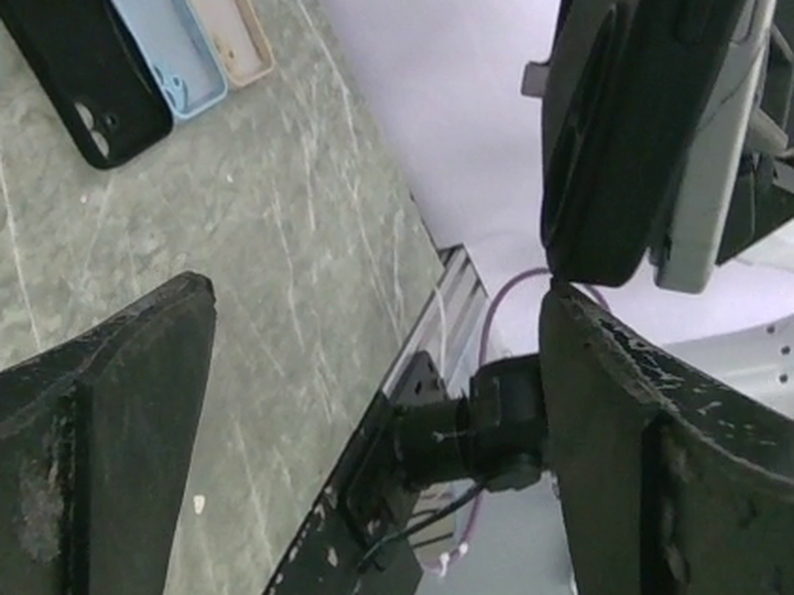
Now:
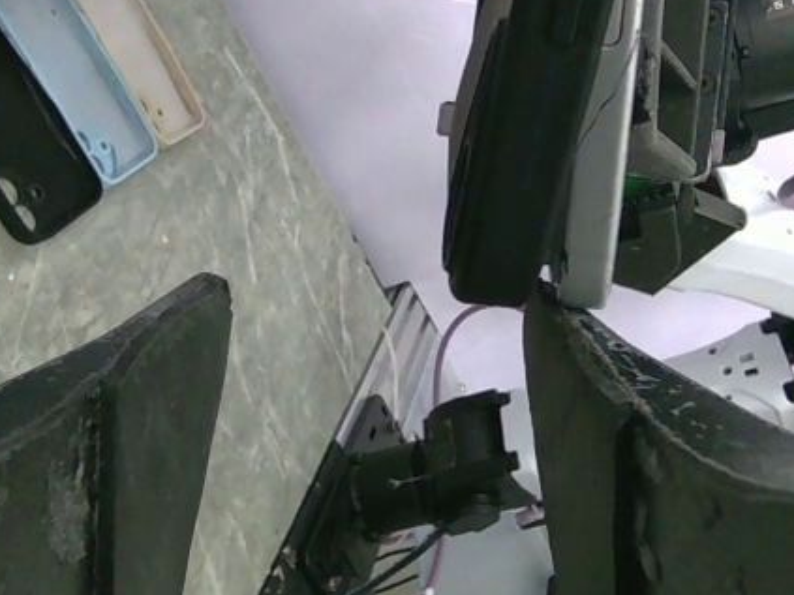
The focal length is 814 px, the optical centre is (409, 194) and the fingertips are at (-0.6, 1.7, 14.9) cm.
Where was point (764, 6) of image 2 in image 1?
out of view
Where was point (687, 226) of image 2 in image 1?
[764, 197]
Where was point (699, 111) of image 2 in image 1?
out of view
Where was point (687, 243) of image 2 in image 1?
[762, 215]
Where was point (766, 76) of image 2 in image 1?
out of view
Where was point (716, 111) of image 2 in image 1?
out of view
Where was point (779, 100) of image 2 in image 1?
out of view
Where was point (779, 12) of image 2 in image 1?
out of view
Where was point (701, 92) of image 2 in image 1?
out of view
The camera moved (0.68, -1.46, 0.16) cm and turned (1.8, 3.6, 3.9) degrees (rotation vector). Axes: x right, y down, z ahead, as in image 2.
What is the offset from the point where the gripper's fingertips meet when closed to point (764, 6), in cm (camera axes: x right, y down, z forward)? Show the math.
Same point in image 1: out of view, so can't triangulate
Estimated depth ≈ 28.2 cm
Right of the camera = (x - centre x) * depth / focal length = (764 - 409) * 28.2 / 814 = 12.3 cm
Down from the camera = (y - centre y) * depth / focal length = (6 - 194) * 28.2 / 814 = -6.5 cm
From the fingertips = (right, down, depth) - fingertips = (12.3, -6.5, 28.2) - (-0.6, 1.7, 14.9) = (12.9, -8.2, 13.3) cm
Is that point where the fingertips would close? no
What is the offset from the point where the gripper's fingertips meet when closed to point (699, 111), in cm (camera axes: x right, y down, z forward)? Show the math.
Same point in image 1: out of view, so can't triangulate
Estimated depth ≈ 21.2 cm
Right of the camera = (x - centre x) * depth / focal length = (699 - 409) * 21.2 / 814 = 7.6 cm
Down from the camera = (y - centre y) * depth / focal length = (111 - 194) * 21.2 / 814 = -2.2 cm
From the fingertips = (right, down, depth) - fingertips = (7.6, -2.2, 21.2) - (-0.6, 1.7, 14.9) = (8.2, -3.9, 6.3) cm
Is that point where the fingertips would close? no
